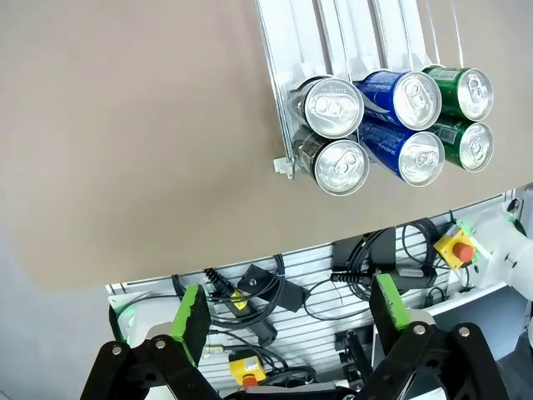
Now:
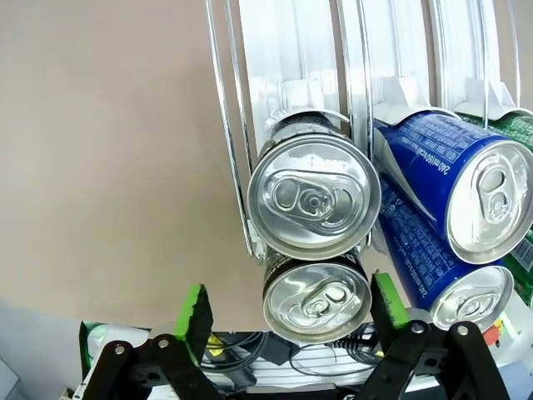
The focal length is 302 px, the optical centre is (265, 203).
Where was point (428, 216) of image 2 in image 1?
[386, 112]
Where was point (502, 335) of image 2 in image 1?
[478, 259]
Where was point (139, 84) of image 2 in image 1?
[196, 72]
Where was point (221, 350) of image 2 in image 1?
[245, 302]
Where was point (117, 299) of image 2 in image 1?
[170, 247]
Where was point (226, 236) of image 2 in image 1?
[260, 173]
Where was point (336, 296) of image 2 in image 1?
[350, 160]
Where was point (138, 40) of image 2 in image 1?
[193, 43]
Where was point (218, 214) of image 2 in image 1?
[255, 157]
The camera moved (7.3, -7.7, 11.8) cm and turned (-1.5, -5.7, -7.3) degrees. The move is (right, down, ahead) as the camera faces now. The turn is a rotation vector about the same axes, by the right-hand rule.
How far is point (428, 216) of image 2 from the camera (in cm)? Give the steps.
Match in image 1: (386, 112)
Lens distortion: too large to triangulate
Estimated depth ≈ 11.5 cm
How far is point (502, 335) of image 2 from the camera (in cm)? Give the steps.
Match in image 1: (478, 259)
Lens distortion: too large to triangulate
Estimated depth ≈ 43.0 cm
